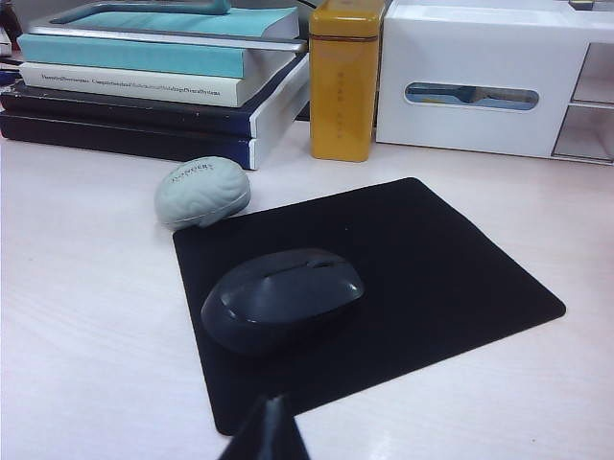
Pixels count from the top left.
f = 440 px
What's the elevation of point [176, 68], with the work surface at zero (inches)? 3.0 inches
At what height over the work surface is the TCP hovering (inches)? 4.8 inches
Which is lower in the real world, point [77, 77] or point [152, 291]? point [152, 291]
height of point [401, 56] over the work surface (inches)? 3.6 inches
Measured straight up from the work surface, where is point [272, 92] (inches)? 1.9 inches
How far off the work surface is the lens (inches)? 8.2 inches
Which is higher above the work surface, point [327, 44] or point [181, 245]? point [327, 44]
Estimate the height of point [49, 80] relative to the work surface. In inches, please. 2.3 inches
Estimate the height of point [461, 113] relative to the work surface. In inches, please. 1.6 inches
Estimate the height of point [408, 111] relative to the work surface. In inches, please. 1.5 inches
